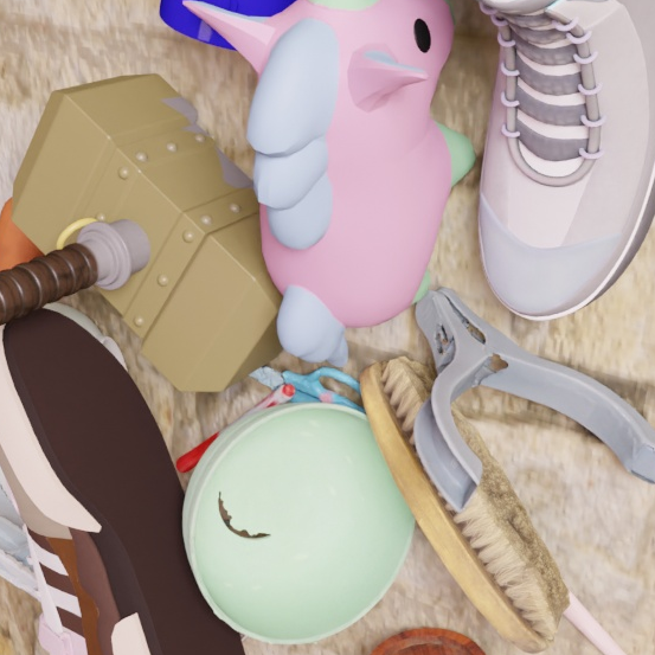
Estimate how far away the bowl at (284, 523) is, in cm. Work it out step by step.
Edge pixels: (301, 402), (301, 643)
Actual size across the line of sight ~ 15.0 cm
Size in the image = 643 - 402 = 241 px
Focal length ~ 1090 px
Depth = focal length * actual size / size in the image = 1090 * 15.0 / 241 = 67.8 cm
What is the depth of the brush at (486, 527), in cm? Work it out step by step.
Edge pixels: (377, 362), (548, 647)
Actual size across the line of sight ~ 19.5 cm
Size in the image = sqrt((548 - 377)**2 + (647 - 362)**2) = 332 px
Depth = focal length * actual size / size in the image = 1090 * 19.5 / 332 = 64.0 cm
